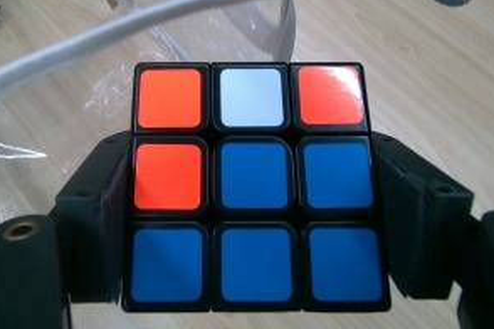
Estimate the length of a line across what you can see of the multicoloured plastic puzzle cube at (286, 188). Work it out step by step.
Real span ~ 5.7 cm
Opposite edges: (130, 188), (373, 188)
Span in the image = 373 - 130 = 243 px
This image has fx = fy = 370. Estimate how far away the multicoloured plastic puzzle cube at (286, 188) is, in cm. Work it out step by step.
Depth = focal length * real span / span in the image = 370 * 5.7 / 243 = 8.7 cm
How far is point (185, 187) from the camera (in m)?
0.09
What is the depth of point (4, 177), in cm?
33.1
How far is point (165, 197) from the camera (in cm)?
8.5
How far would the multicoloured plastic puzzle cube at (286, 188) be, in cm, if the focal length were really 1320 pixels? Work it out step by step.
Depth = focal length * real span / span in the image = 1320 * 5.7 / 243 = 31.0 cm
